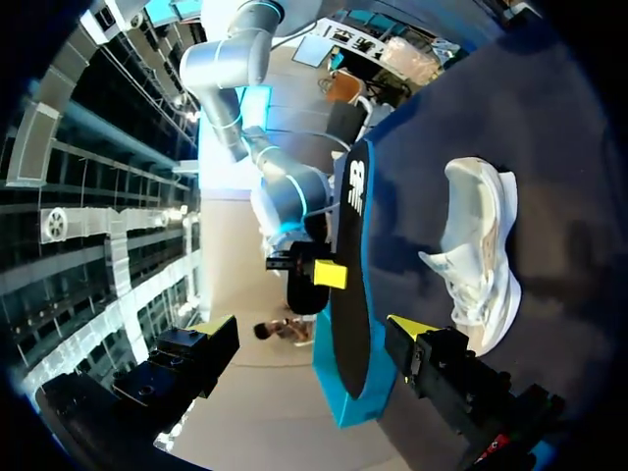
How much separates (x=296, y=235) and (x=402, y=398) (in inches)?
19.69

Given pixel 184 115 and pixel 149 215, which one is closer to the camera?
pixel 149 215

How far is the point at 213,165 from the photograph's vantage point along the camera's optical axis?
1715 millimetres

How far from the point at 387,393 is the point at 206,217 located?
91.11 inches

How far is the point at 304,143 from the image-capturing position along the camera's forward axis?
2.014m

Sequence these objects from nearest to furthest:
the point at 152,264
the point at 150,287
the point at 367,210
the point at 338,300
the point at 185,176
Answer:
the point at 367,210 < the point at 338,300 < the point at 150,287 < the point at 152,264 < the point at 185,176

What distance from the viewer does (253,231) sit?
90.53 inches

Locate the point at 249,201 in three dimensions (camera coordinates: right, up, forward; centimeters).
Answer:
(-69.1, 42.8, 219.3)

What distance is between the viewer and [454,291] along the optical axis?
0.219m

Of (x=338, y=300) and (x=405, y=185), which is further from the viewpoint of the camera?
(x=405, y=185)

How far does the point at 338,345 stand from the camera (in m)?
0.208

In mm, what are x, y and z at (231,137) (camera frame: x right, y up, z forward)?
(-253, 320, 555)

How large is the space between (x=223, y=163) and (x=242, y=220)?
71.1 centimetres

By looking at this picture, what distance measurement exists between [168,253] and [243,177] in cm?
547.5

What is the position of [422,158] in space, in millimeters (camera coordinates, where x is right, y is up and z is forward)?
(258, 192, 411)

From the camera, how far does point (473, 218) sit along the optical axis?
237 mm

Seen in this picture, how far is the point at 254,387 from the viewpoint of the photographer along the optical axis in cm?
174.8

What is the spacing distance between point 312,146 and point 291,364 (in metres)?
2.492

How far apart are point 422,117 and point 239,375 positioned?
2.581m

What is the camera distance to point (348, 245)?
19.4 cm

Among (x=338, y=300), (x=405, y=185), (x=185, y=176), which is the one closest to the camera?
(x=338, y=300)

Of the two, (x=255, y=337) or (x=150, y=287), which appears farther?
(x=150, y=287)

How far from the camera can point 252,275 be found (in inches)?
96.69
